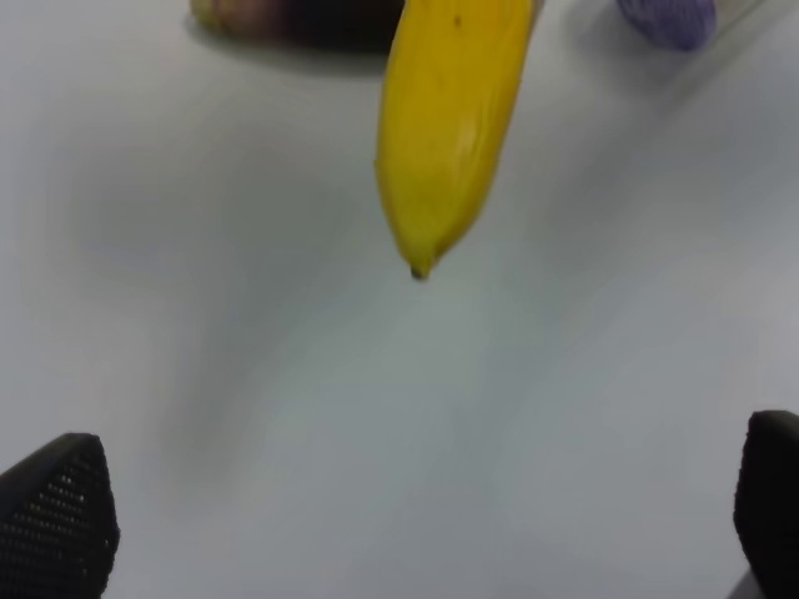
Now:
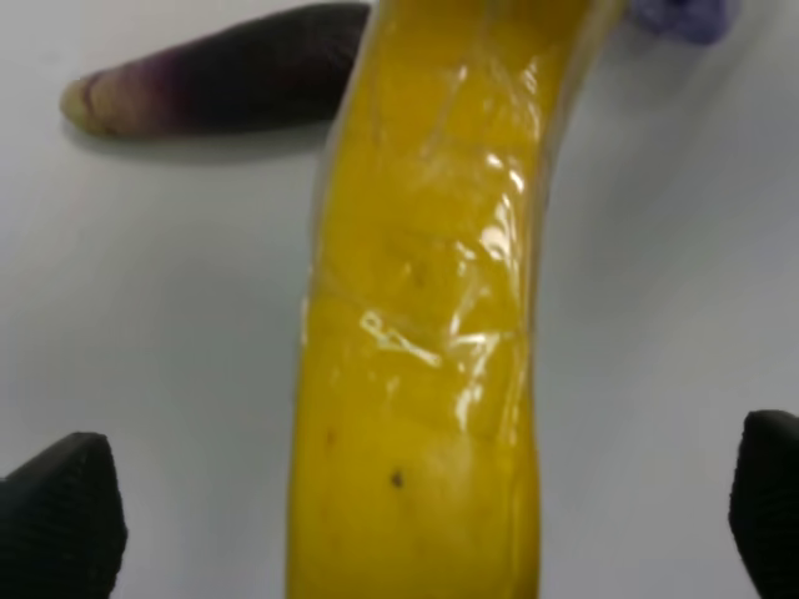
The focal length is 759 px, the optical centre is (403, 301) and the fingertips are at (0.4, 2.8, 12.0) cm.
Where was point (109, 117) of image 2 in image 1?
[229, 13]
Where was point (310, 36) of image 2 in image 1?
out of view
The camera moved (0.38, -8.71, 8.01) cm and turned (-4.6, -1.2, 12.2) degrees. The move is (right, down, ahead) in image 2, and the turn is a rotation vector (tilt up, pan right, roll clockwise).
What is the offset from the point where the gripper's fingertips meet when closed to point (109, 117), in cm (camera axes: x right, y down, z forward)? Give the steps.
Match in image 1: (229, 13)
Lens distortion: small
Corrected for the turn = (229, 13) rotated by (4.6, 1.2, -12.2) degrees = (175, -13)
Shift in y = -13 − 117 = -130 px
Pixels from centre = -13 − 301 = -314 px
Depth = (focal length × move down − pixels from centre × move ahead) / shift = (759 × (-8.71) − (-314) × 8.01) / (-130) = (-6610.89 − (-2515.14)) / (-130) = -4095.75 / (-130) = 31.5 cm
Right of the camera ≈ -12.1 cm
Down from the camera ≈ -7.5 cm
Offset = (right, down, depth) − fingertips = (-12.1, -7.5, 31.5) − (0.4, 2.8, 12.0) = (-12.5, -10.3, 19.5) cm
Would closing now pinch that exact spot? no
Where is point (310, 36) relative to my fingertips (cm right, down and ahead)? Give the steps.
Match in image 1: out of view, so can't triangulate
Depth by eye ≈ 29.1 cm
Right of the camera = (x − centre x) × depth / focal length = (310 − 403) × 29.1 / 759 = -3.6 cm
Down from the camera = (y − centre y) × depth / focal length = (36 − 301) × 29.1 / 759 = -10.2 cm
Offset = (right, down, depth) − fingertips = (-3.6, -10.2, 29.1) − (0.4, 2.8, 12.0) = (-4.0, -13.0, 17.1) cm
Would closing now pinch that exact spot? no
